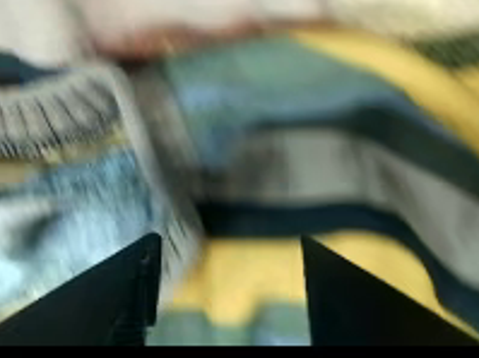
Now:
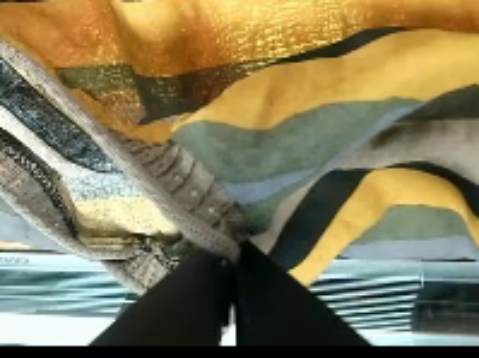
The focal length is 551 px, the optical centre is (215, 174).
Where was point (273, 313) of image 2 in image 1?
on the gripper
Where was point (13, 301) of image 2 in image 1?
out of view
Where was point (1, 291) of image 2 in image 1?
out of view
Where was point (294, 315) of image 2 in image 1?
on the gripper
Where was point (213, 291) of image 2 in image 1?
on the gripper
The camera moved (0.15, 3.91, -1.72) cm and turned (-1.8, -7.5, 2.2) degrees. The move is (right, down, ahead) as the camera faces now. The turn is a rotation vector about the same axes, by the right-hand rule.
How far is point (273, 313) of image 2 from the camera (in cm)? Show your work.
Match in image 1: it moves with the camera, so can't triangulate
Depth ≈ 13.8 cm
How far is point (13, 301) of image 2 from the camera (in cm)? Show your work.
Match in image 1: out of view, so can't triangulate
Depth ≈ 34.0 cm
